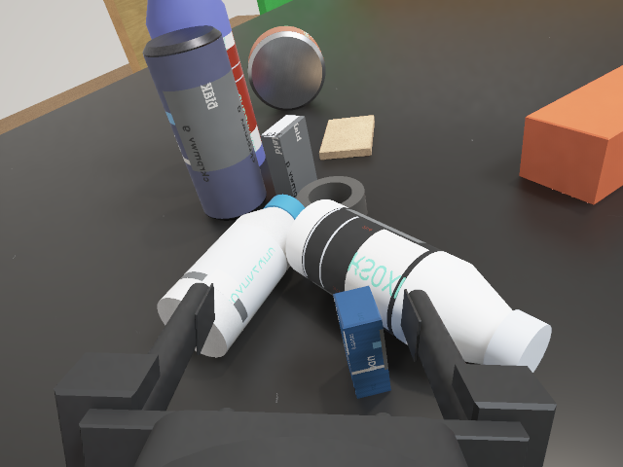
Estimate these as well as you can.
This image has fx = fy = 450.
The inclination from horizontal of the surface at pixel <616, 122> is 0°.
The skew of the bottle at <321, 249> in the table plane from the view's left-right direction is 49°.
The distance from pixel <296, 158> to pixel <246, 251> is 12 cm.
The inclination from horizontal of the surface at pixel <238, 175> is 90°.
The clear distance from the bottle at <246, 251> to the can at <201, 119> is 4 cm.
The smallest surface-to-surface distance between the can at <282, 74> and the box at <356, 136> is 6 cm.
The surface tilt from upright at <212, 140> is 0°.
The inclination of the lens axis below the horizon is 36°.
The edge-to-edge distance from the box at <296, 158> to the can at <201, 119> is 1 cm.
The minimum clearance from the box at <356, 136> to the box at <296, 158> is 4 cm.
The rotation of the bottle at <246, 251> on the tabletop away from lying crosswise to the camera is 63°.
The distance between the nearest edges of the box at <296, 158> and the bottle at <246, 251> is 3 cm.
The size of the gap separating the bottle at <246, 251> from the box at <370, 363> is 6 cm.
